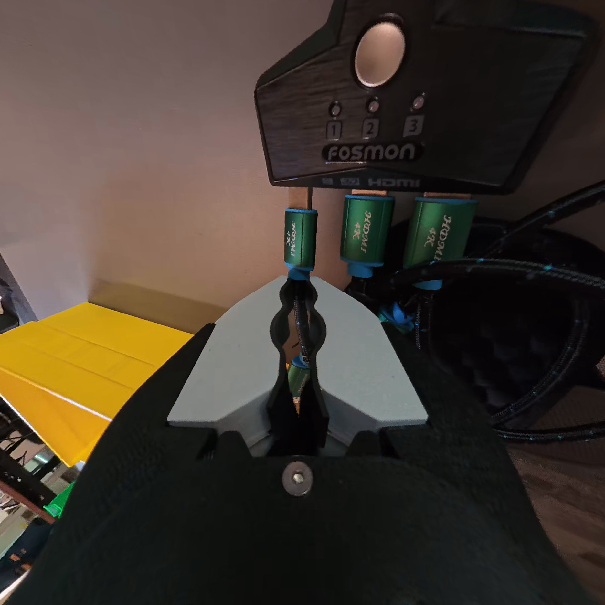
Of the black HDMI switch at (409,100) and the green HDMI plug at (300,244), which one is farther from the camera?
the green HDMI plug
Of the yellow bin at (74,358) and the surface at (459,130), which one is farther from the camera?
the yellow bin at (74,358)
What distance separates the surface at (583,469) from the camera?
107 centimeters, roughly.
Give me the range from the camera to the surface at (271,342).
It's roughly 9 centimeters from the lens.
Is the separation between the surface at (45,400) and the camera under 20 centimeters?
no
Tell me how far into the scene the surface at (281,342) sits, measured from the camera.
About 10 centimeters.
